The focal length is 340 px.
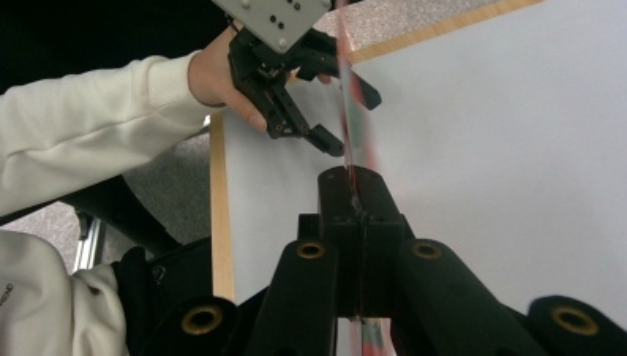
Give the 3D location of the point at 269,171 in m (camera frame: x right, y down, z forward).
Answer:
(-0.047, -0.007, 0.366)

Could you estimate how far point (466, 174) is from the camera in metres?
0.306

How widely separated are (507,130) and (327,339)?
323mm

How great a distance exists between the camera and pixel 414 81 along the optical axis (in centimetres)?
36.5

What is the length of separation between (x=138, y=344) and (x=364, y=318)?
407mm

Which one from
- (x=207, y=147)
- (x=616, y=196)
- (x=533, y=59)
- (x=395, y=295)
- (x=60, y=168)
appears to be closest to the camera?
(x=395, y=295)

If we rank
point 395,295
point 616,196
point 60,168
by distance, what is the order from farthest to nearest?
point 60,168, point 616,196, point 395,295

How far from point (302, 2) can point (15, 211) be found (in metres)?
0.398

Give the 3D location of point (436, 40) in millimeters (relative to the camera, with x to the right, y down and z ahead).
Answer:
(138, -154, 380)

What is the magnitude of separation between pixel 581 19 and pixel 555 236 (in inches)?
9.19

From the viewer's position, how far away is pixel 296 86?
409 millimetres

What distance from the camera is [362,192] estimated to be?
0.093 metres

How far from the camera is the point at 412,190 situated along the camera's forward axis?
1.032 feet

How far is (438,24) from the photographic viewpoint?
38.9 cm

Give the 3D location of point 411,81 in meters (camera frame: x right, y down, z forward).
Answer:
(0.105, -0.104, 0.366)

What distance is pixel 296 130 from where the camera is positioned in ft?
0.962

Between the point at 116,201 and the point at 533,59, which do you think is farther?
the point at 116,201

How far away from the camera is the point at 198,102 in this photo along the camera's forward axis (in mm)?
341

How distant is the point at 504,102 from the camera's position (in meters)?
0.326

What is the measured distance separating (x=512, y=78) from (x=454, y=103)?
0.202 feet

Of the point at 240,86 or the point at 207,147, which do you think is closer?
the point at 240,86

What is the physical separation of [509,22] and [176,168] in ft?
3.827
